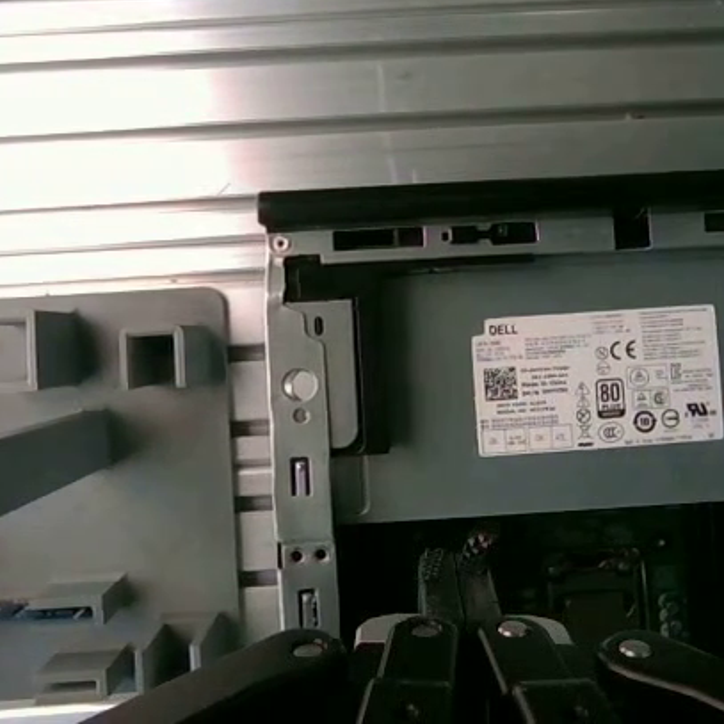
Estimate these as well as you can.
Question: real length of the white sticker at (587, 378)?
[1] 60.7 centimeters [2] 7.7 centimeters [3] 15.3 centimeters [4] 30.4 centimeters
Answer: 2

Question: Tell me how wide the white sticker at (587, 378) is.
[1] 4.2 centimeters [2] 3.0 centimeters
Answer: 1

